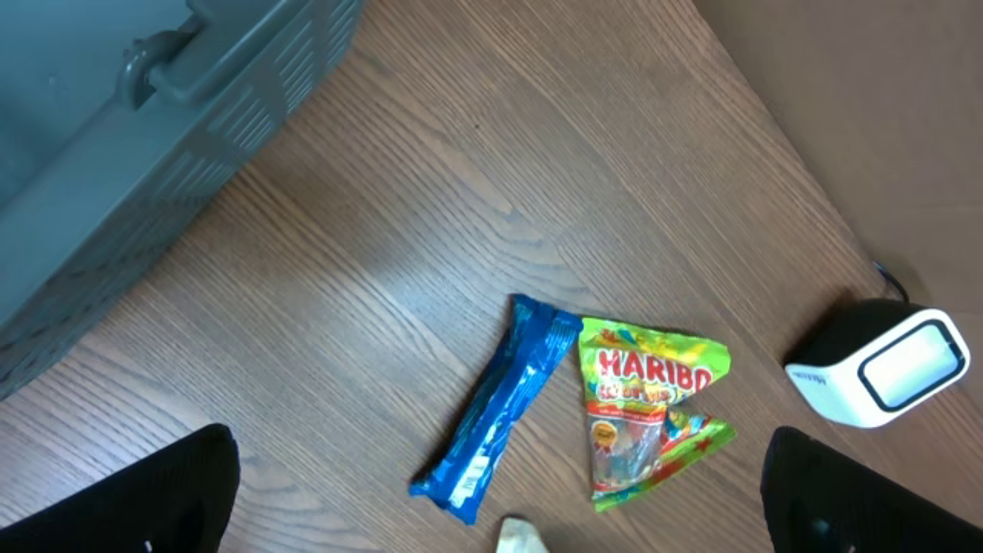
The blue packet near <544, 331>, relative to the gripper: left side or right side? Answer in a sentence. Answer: With the gripper as reference, the blue packet near <544, 331> sits to the right.
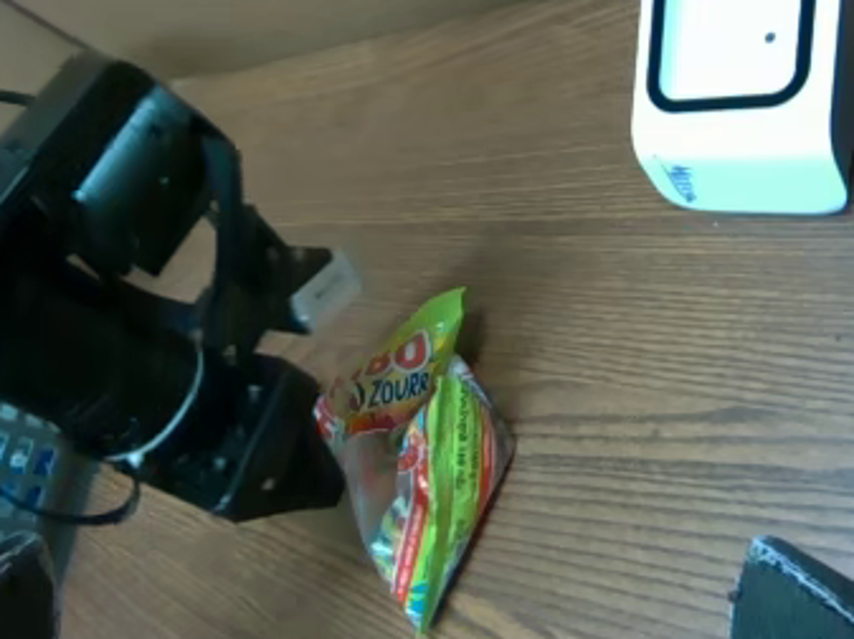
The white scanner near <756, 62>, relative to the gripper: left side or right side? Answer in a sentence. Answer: With the gripper as reference, the white scanner near <756, 62> sits to the right.
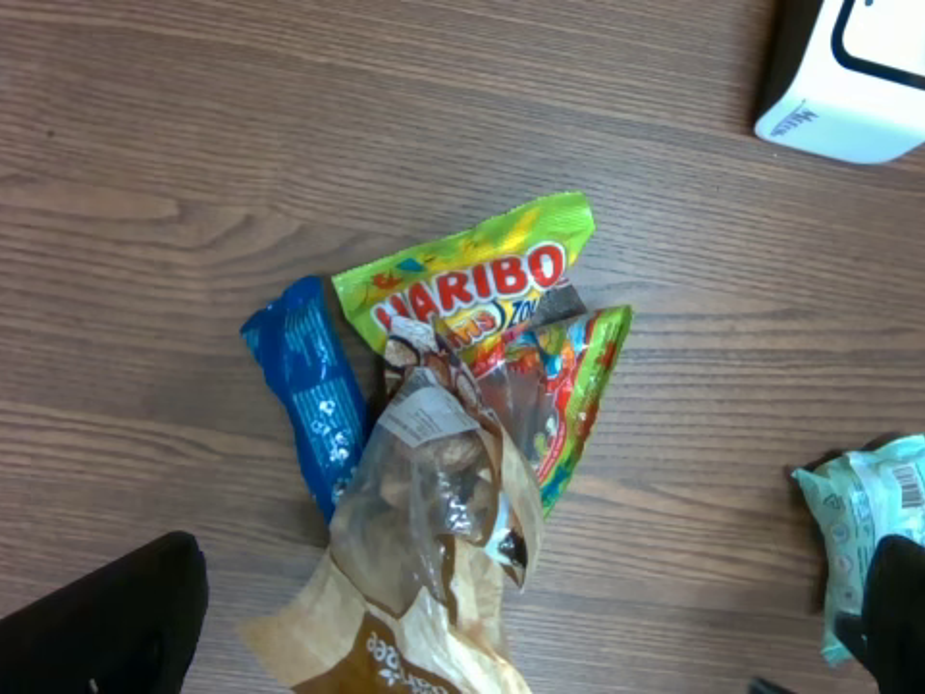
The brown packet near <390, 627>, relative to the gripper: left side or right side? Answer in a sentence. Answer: With the gripper as reference, the brown packet near <390, 627> sits to the left.
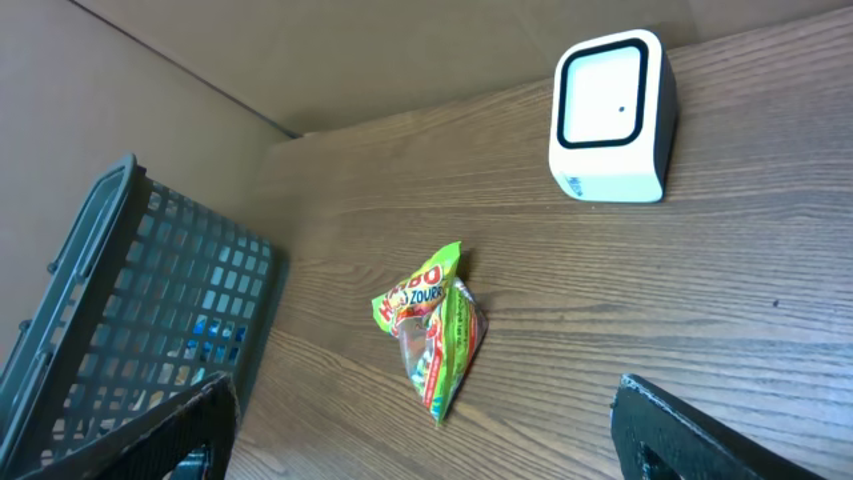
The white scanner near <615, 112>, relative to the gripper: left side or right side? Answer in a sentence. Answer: With the gripper as reference, the white scanner near <615, 112> sits to the right.
